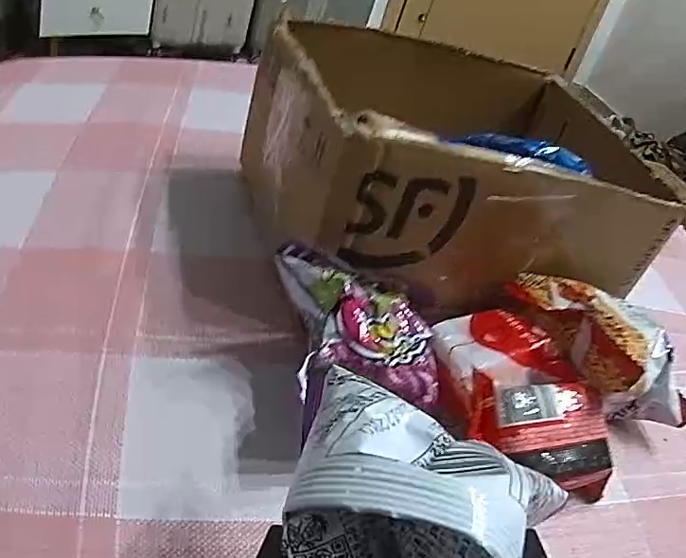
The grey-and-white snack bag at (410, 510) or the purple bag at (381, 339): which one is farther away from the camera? the purple bag
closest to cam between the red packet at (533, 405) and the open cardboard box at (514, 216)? the red packet
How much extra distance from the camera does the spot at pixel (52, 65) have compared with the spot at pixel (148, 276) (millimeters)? 247 millimeters
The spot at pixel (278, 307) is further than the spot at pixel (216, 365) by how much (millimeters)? 50 millimeters
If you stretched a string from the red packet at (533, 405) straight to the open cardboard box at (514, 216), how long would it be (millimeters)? 113 millimeters
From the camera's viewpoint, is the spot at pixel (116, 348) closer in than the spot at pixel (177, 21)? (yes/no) yes
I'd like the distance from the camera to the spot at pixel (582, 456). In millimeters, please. 280 millimeters
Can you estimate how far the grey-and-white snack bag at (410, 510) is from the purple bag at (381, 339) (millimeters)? 188 millimeters
